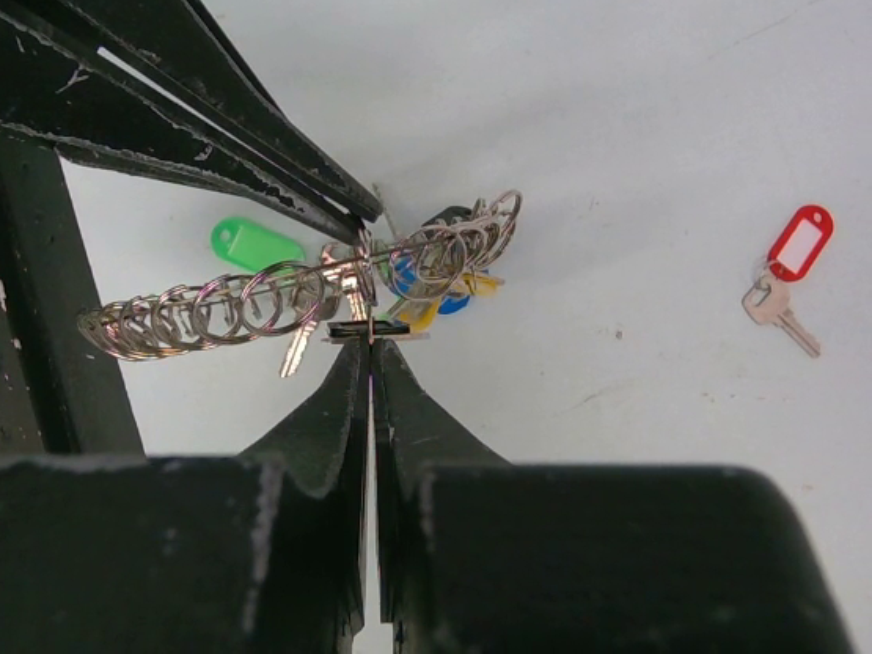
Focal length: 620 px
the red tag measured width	24 millimeters
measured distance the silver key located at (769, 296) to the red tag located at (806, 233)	42 millimeters
